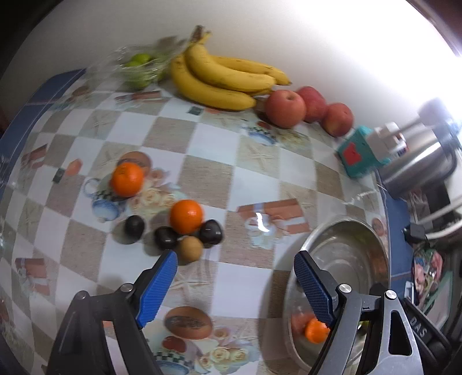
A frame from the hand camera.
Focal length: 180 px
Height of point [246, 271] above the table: 0 centimetres
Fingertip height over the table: 6 centimetres
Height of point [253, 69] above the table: 6 centimetres
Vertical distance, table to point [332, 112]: 4 centimetres
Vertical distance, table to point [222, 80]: 5 centimetres
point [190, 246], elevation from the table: 2 centimetres
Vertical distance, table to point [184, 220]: 3 centimetres
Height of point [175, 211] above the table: 3 centimetres
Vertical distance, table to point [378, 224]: 0 centimetres
